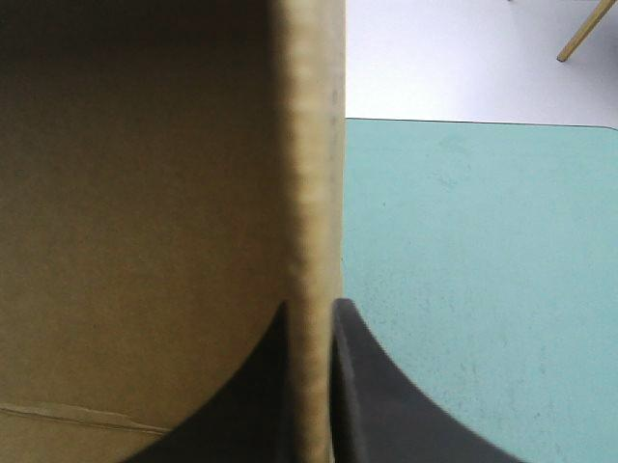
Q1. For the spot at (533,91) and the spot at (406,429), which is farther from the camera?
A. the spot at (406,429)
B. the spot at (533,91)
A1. B

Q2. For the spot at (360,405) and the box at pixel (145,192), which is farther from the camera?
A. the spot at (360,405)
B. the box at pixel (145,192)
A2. B

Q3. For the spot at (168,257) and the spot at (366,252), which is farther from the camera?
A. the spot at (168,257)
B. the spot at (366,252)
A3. B

